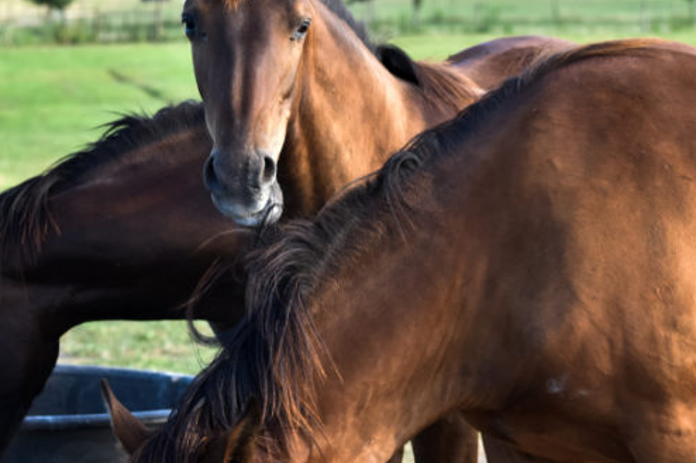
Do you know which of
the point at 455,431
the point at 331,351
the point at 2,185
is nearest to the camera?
the point at 331,351

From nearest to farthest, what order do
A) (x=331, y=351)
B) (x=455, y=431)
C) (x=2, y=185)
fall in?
1. (x=331, y=351)
2. (x=455, y=431)
3. (x=2, y=185)

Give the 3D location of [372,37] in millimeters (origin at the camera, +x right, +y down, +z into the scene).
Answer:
(89, -700, 4228)

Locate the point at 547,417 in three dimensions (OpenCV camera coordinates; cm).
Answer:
(47, 44, 283)

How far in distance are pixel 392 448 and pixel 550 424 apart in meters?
0.39

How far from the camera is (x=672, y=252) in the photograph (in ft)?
9.01

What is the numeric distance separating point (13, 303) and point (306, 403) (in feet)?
5.02

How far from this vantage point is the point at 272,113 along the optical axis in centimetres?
331

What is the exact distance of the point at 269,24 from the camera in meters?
3.37

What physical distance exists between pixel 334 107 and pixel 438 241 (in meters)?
1.03

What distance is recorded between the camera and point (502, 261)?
9.04 feet

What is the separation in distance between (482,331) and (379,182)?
429 millimetres

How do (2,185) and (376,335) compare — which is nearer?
(376,335)

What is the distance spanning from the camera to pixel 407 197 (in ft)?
9.17

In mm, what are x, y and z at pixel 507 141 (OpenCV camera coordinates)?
(387, -218, 2854)

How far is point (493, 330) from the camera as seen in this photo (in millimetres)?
2770

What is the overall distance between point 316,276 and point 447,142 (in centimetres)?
49

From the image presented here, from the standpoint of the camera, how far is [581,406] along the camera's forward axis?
275 centimetres

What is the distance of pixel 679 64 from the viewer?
122 inches

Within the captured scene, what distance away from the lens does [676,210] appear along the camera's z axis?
2.79 m

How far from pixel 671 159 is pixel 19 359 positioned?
2112mm

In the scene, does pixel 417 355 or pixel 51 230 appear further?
pixel 51 230

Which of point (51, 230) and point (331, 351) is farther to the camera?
point (51, 230)
